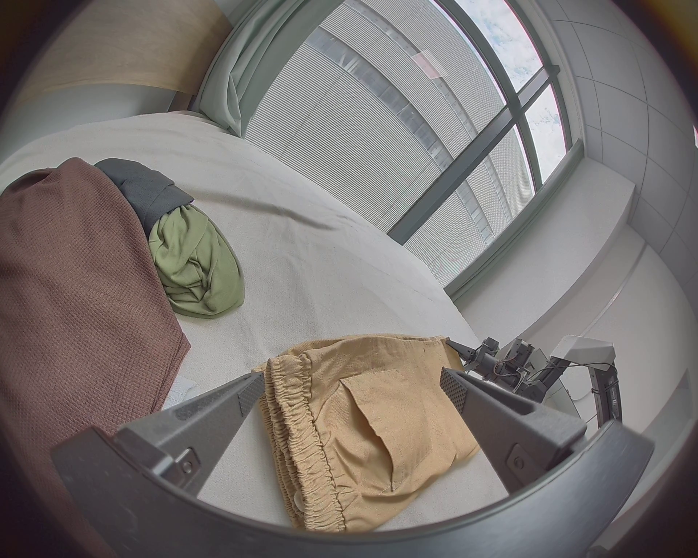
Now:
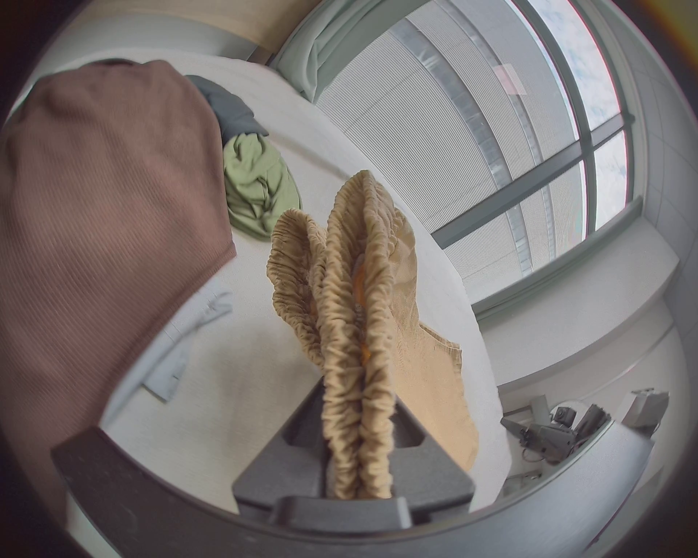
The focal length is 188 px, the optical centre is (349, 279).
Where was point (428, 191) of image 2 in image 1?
[375, 192]
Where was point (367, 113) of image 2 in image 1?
[298, 132]
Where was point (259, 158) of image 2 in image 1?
[185, 237]
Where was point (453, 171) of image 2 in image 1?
[395, 167]
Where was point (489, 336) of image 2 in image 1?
[471, 312]
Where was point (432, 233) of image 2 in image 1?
[389, 232]
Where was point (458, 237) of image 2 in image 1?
[416, 227]
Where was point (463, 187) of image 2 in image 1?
[408, 180]
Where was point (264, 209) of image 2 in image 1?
[204, 289]
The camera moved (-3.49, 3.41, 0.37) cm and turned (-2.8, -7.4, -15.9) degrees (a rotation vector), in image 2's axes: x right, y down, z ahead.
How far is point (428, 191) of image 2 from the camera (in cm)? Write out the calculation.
In image 1: (375, 192)
Lens distortion: too large to triangulate
Estimated depth ≈ 115.3 cm
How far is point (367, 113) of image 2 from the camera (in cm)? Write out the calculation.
In image 1: (298, 132)
Lens distortion: too large to triangulate
Estimated depth ≈ 82.6 cm
